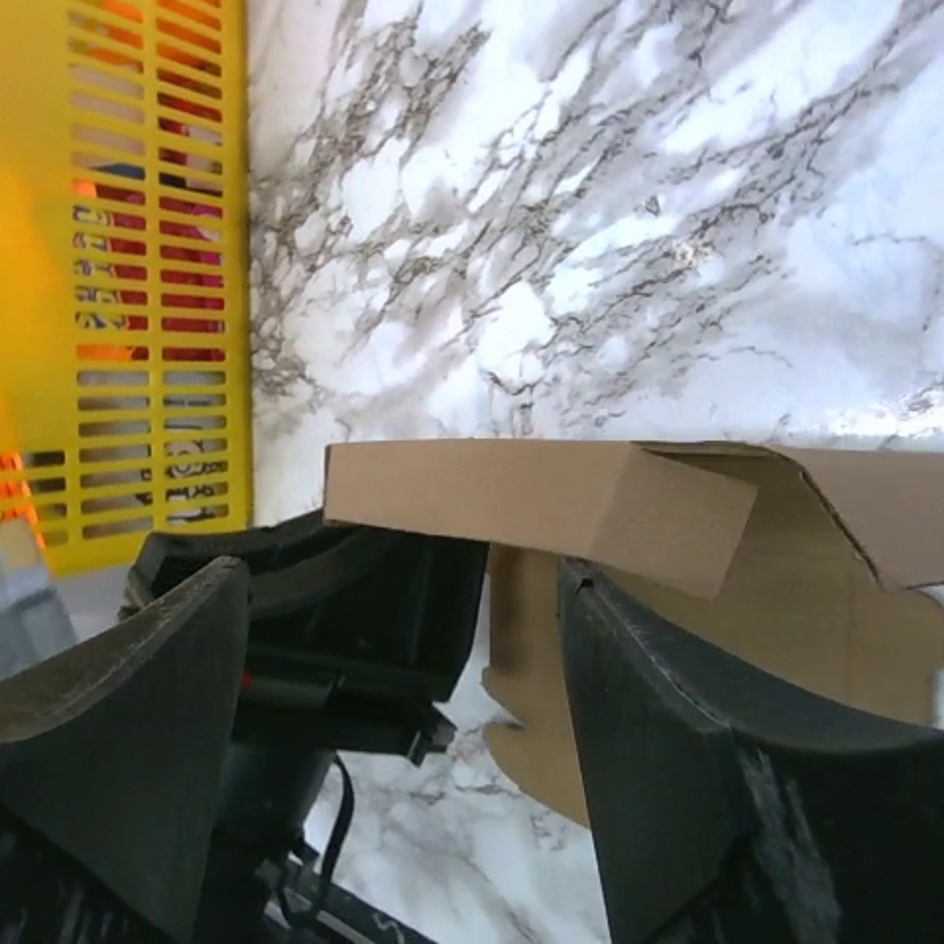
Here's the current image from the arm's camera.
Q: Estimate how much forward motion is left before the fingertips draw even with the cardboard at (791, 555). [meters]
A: 0.033 m
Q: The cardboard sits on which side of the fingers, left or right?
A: right
